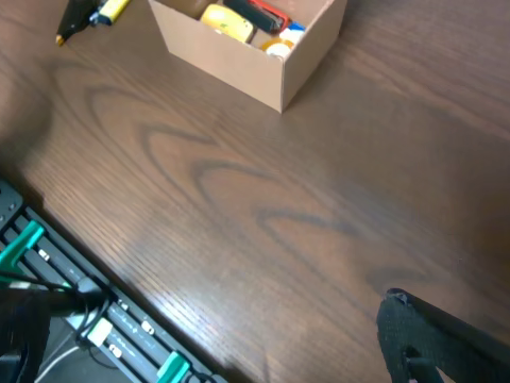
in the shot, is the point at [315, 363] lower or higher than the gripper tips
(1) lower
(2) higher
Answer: 1
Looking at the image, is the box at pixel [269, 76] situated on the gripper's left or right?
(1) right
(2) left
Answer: 1
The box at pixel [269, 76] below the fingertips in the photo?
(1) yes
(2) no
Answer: 2
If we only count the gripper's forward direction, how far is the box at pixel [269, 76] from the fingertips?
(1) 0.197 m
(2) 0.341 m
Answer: 2
